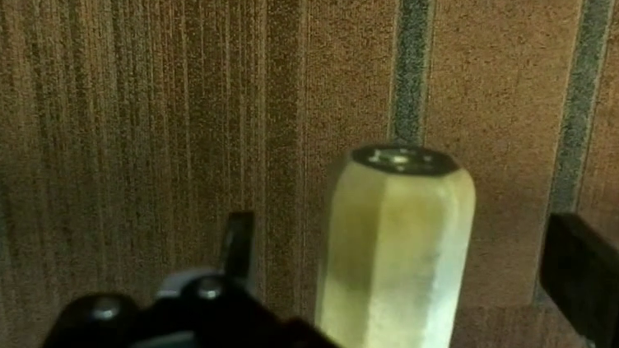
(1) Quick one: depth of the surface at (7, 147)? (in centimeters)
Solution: I'd estimate 93.5 centimeters.
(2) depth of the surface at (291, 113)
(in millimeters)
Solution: That's 999 millimeters.
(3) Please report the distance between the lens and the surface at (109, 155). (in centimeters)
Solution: Roughly 97.0 centimeters.
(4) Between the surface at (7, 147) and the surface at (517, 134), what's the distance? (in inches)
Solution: approx 33.7 inches
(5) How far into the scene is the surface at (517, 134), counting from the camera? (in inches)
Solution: Looks like 42.6 inches.
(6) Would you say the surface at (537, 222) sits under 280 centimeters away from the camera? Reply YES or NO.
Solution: YES.
